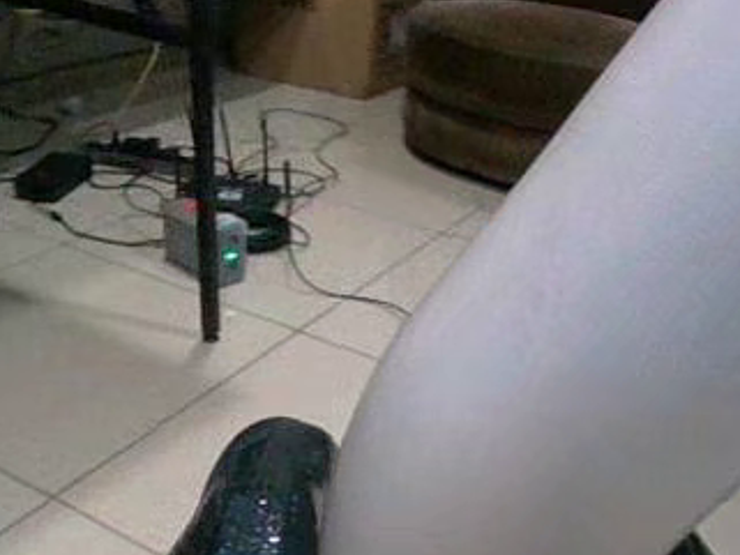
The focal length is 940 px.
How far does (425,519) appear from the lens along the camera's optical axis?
6.0 centimetres

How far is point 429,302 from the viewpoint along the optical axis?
0.07 metres

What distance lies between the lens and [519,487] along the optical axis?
5.7 cm

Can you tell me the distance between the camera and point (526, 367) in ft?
0.19

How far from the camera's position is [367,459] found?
6.5 centimetres

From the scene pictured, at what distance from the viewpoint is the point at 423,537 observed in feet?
0.20

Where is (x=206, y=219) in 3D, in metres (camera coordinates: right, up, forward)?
(-0.223, 0.077, 1.279)

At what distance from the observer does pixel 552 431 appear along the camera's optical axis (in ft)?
0.19

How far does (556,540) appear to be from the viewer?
2.26 inches

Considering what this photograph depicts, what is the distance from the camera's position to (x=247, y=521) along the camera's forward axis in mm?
67
